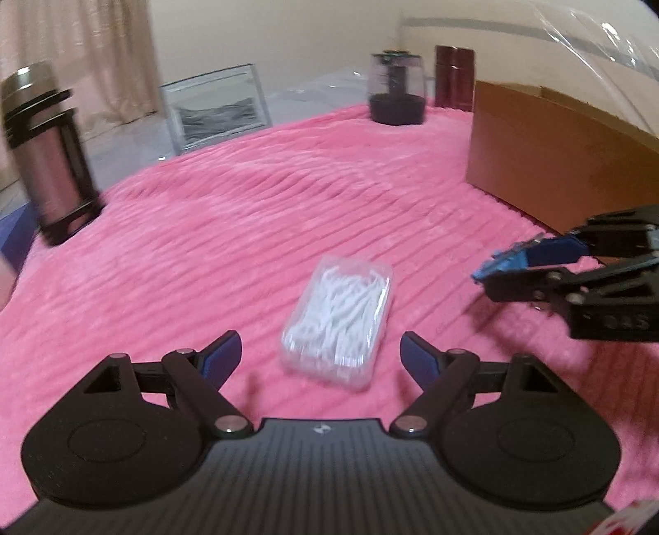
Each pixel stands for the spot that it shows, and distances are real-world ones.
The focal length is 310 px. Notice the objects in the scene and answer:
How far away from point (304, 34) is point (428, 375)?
141.9 centimetres

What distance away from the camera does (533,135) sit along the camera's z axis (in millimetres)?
232

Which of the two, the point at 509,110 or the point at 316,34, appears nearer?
the point at 509,110

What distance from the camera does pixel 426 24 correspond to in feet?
3.847

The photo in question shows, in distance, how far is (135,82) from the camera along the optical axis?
4.186 feet

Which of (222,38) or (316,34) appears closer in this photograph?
(222,38)

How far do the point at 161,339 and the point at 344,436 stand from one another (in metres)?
0.194

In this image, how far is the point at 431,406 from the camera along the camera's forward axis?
66mm

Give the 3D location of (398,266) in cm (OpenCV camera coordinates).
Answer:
(6.3, 0.6, 24.3)

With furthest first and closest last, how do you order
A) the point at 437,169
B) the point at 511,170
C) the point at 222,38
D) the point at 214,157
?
the point at 222,38, the point at 214,157, the point at 437,169, the point at 511,170

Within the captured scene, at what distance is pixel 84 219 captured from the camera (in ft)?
1.226

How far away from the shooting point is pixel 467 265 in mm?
235

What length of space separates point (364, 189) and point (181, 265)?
8.14 inches

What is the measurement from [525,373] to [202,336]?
7.83 inches

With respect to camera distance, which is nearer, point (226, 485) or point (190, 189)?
point (226, 485)

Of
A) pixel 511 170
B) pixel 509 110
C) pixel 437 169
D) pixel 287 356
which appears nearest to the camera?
pixel 287 356

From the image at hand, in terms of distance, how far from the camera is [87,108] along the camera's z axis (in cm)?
122.6

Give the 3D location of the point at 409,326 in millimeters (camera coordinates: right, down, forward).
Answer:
(59, 45, 197)

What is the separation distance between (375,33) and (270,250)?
1533mm

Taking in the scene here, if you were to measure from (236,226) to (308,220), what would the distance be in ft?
0.245

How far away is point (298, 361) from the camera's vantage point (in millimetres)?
174

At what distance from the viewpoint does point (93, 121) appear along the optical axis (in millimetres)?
1290

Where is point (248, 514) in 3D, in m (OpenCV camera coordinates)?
(-0.011, 0.040, 0.035)
